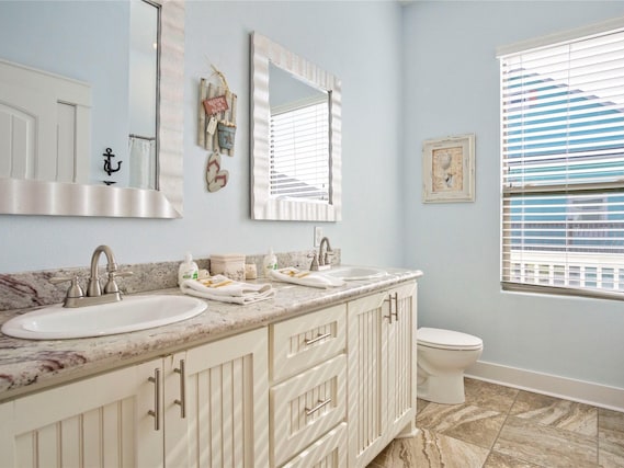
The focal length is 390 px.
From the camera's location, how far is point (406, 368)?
203 centimetres

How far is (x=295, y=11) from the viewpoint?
2.13 meters

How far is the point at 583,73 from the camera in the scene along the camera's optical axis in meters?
2.49

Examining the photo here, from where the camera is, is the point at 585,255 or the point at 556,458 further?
the point at 585,255

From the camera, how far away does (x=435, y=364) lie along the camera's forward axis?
246cm

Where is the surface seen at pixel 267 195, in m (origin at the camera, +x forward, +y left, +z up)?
(1.94, 0.22, 0.19)

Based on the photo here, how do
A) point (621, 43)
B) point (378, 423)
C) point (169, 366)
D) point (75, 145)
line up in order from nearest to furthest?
point (169, 366), point (75, 145), point (378, 423), point (621, 43)

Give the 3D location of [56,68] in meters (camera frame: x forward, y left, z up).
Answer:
(1.24, 0.79, 0.51)

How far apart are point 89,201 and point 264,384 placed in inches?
32.0

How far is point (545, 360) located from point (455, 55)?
2.30 metres

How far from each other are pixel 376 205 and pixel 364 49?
109 cm

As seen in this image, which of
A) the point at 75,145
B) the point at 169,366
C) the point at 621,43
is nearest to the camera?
the point at 169,366

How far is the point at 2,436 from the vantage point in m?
0.69

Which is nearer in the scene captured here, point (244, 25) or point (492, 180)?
point (244, 25)

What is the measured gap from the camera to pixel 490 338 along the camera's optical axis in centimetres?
282

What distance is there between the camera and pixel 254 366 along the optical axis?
3.76 ft

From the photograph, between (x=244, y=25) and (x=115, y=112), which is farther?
(x=244, y=25)

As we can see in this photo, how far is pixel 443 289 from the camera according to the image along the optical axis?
302 centimetres

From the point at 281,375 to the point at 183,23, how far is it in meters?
1.39

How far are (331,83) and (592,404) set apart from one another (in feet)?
8.50

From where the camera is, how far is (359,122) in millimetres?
2657

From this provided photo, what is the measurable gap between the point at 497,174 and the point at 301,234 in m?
1.57

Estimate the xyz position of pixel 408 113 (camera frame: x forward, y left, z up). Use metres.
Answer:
(3.17, -0.79, 0.99)
